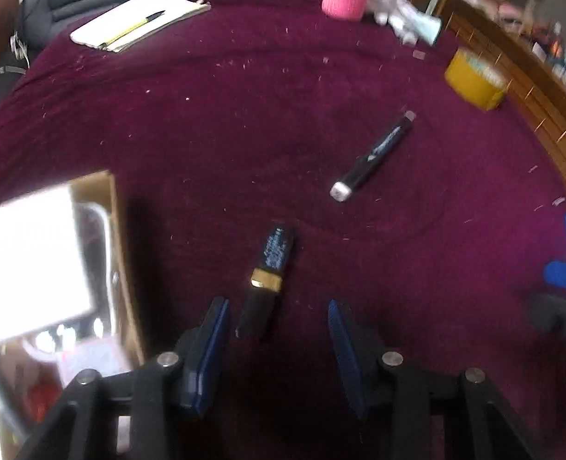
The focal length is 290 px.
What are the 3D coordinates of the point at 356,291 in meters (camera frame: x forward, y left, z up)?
(0.179, -0.048, -0.040)

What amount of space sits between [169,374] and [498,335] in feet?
0.79

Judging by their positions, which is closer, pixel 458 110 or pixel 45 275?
pixel 45 275

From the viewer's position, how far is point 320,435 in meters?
0.13

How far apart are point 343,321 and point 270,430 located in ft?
0.30

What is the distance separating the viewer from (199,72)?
26.5 cm

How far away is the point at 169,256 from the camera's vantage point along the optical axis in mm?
173

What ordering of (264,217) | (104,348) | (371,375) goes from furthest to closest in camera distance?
(264,217)
(104,348)
(371,375)

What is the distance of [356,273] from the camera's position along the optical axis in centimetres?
18.5

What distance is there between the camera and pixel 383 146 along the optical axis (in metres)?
0.23

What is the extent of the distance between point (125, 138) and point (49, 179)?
81mm

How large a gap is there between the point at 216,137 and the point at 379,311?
7.20 inches

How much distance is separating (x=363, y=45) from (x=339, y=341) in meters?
0.42

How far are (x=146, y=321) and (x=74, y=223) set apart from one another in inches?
2.86

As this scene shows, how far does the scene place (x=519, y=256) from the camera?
0.21 meters

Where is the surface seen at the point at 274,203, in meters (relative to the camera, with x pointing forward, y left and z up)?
(0.201, 0.006, 0.018)

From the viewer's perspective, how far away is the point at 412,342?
16.7 centimetres

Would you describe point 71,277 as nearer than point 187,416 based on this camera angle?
No

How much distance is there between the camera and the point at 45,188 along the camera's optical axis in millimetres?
179

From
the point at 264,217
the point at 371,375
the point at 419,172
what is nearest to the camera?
the point at 371,375

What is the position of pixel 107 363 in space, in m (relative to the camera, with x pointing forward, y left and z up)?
(0.099, 0.078, -0.060)

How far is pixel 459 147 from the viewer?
0.889ft

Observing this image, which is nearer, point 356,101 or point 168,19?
point 356,101
